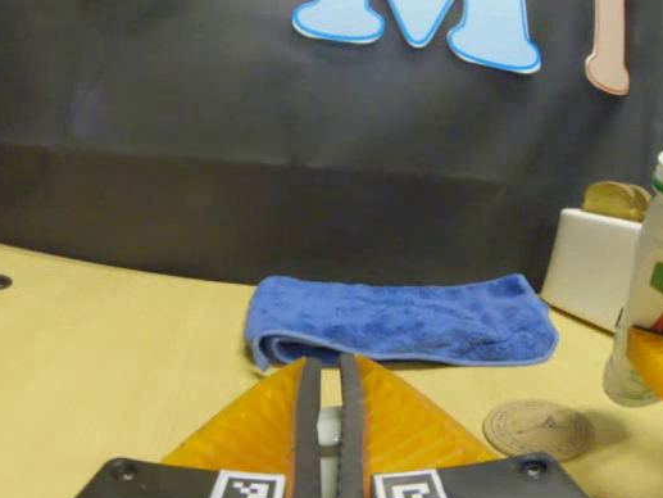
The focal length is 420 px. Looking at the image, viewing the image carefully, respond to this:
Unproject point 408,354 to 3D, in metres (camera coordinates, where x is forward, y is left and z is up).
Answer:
(0.399, -0.075, -0.122)

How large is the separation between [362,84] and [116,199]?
1.299ft

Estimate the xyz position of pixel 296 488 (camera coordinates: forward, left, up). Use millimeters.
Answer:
(72, 7, -57)

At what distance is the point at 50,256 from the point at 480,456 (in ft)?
2.197

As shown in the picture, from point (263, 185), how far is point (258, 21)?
26.1cm

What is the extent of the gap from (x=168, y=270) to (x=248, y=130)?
0.258m

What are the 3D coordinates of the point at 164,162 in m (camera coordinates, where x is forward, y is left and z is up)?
(0.525, 0.230, 0.128)

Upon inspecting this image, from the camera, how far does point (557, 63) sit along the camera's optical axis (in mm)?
545

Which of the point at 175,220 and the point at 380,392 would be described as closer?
the point at 380,392

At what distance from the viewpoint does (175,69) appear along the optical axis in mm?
485

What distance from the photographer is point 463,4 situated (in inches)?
19.66

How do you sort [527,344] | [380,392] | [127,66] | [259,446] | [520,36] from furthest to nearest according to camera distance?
[520,36] → [127,66] → [527,344] → [380,392] → [259,446]

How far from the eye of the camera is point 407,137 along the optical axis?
0.555 m

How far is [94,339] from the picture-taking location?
35.7 cm

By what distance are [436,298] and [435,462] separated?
1.520 ft

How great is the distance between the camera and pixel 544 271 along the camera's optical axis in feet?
2.164

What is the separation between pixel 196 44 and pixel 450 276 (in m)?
0.543

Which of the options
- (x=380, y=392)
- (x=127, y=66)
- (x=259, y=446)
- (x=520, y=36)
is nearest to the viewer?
(x=259, y=446)

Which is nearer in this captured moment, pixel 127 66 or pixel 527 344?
pixel 527 344

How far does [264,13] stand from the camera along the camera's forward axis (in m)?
0.475

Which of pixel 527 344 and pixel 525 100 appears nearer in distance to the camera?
pixel 527 344

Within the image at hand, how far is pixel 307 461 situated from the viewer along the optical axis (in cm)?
8.3

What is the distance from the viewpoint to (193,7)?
458 millimetres
